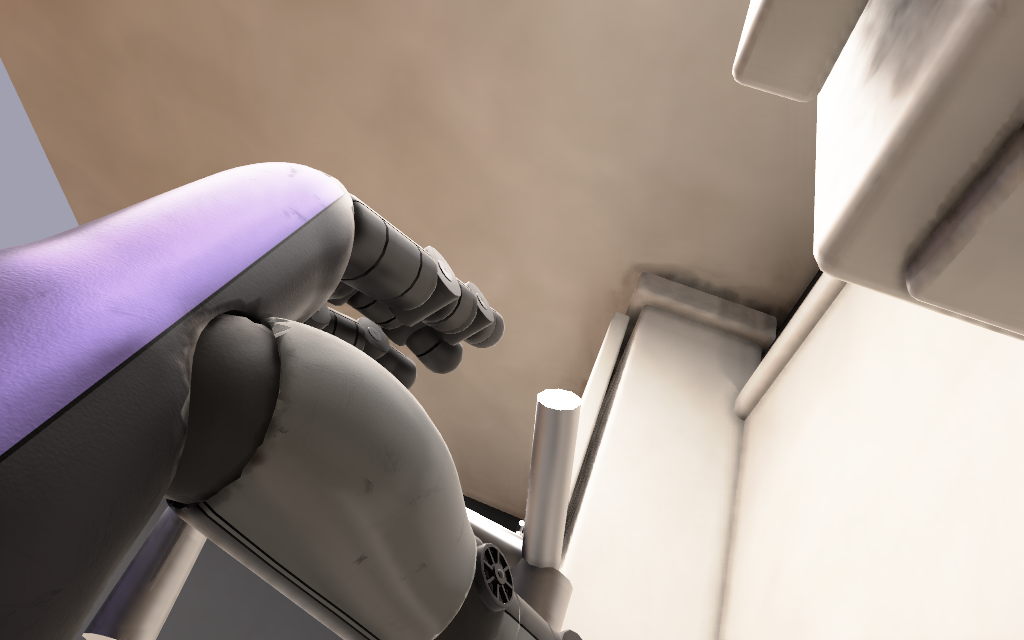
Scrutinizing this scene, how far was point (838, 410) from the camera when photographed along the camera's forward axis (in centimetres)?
105.8

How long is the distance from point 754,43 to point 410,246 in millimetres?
227

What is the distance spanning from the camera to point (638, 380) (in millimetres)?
1638

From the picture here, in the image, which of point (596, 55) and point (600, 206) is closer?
point (596, 55)

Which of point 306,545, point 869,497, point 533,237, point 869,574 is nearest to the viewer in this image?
point 306,545

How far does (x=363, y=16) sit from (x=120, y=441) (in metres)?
1.874

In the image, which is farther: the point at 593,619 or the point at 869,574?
the point at 593,619

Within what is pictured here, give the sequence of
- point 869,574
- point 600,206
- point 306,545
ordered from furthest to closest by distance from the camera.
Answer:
point 600,206, point 869,574, point 306,545

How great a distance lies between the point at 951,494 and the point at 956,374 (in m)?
0.157

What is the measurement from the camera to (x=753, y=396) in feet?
5.029

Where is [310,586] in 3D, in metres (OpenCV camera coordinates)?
(-0.043, 0.057, 0.132)

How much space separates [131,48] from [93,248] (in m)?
2.491

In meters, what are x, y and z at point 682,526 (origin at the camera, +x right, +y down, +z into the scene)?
(0.377, 0.456, 1.372)

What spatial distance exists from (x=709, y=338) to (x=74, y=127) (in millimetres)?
2546

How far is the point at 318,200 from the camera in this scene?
181 millimetres

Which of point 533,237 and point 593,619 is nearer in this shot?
point 593,619

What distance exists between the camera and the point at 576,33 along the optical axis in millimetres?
1552

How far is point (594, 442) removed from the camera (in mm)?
1774

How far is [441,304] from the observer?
28.1cm

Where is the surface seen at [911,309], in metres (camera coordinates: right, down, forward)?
(0.601, -0.016, 0.934)

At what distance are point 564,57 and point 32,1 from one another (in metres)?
1.878

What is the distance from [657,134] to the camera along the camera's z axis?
1.653 metres

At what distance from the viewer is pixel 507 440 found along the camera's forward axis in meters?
2.888
